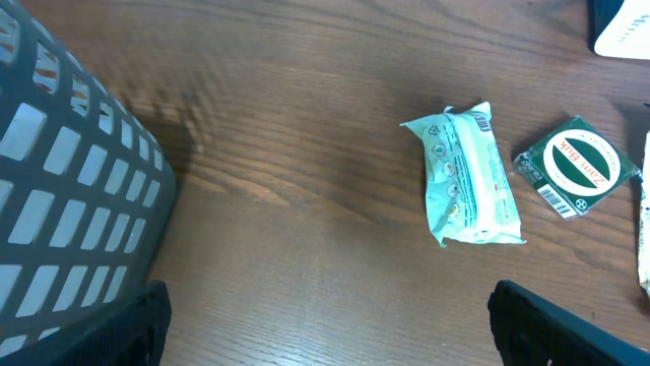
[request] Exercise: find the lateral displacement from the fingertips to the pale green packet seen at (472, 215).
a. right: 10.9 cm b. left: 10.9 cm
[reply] a. right: 10.9 cm
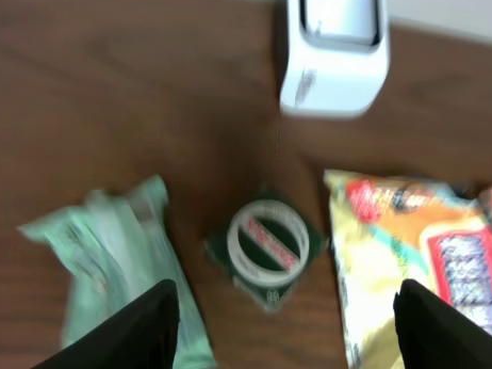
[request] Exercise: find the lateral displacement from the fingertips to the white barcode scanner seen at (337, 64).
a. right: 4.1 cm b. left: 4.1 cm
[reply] a. right: 4.1 cm
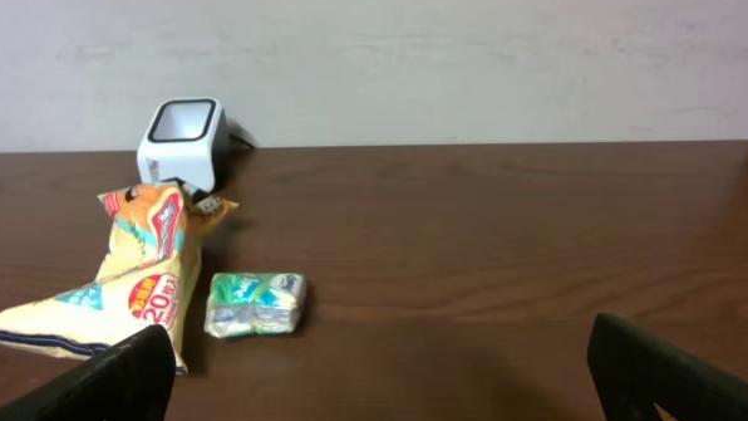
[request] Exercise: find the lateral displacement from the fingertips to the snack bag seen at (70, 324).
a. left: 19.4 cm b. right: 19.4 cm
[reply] a. left: 19.4 cm
